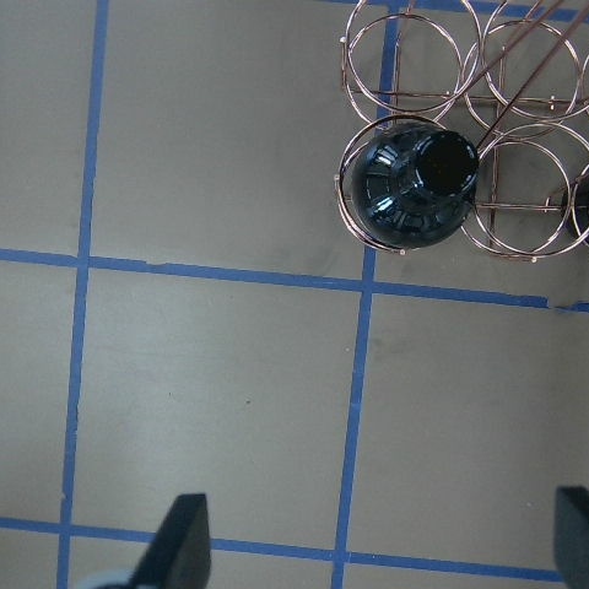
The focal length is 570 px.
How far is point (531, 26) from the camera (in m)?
0.464
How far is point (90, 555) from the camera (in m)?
0.504
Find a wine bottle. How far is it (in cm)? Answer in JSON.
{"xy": [415, 172], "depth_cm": 22.8}
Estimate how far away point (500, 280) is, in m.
0.482
